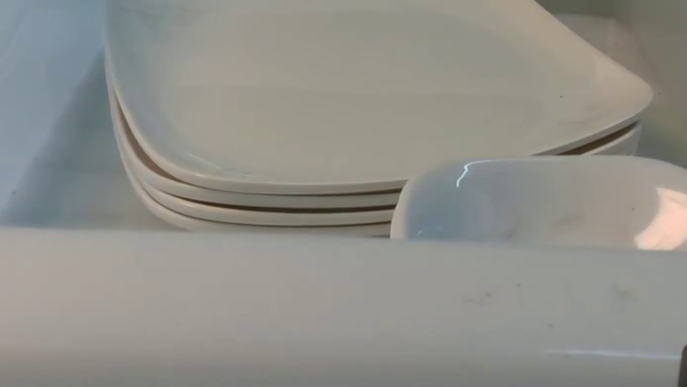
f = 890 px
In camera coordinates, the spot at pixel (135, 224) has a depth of 390 millimetres.
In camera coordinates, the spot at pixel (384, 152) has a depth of 395 millimetres.
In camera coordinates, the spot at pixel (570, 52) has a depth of 462 millimetres.
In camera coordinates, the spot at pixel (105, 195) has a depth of 409 millimetres.
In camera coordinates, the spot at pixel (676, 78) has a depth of 493 millimetres.
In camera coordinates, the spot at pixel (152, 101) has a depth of 424 millimetres.
